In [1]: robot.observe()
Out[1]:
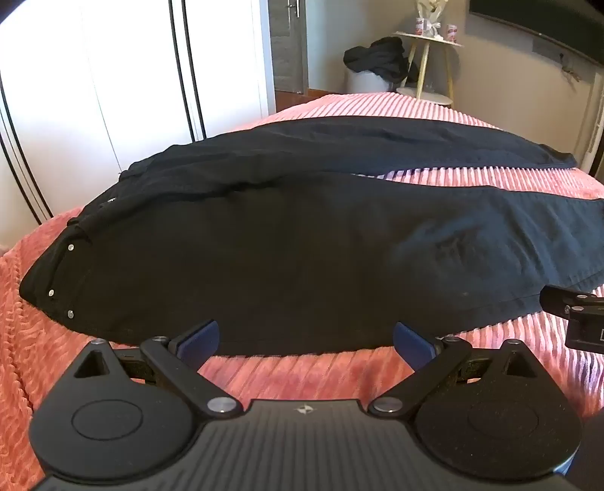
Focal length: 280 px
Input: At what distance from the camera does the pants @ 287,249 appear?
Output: 10.5 inches.
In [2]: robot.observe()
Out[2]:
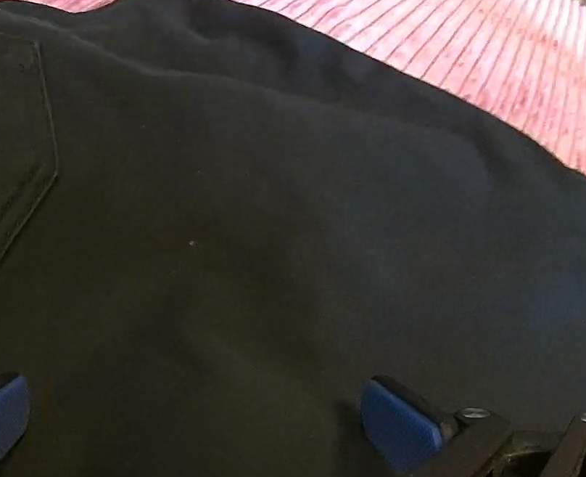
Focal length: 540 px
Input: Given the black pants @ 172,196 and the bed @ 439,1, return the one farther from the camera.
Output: The bed.
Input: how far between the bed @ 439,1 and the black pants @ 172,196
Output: 13.5 inches.
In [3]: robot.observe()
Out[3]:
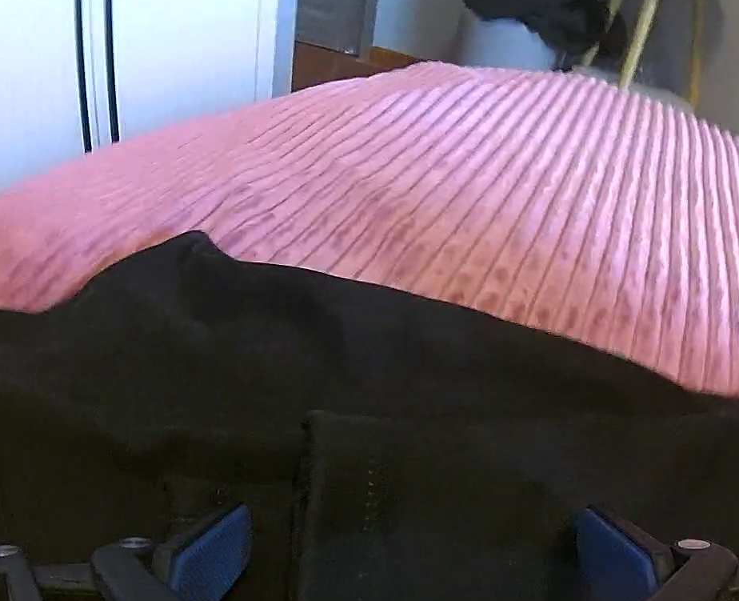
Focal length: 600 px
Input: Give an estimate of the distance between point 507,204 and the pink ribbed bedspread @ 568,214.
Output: 1.4 inches.
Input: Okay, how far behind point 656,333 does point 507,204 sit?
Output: 3.2 inches.
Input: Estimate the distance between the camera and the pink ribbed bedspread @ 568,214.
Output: 12.6 inches.
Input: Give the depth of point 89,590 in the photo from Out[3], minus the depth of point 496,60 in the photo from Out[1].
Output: -46.8 inches.
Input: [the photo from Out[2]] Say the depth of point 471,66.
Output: 14.0 inches.
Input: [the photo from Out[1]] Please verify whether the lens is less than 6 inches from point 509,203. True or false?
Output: False.
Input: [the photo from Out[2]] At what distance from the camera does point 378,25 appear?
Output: 13.9 inches.
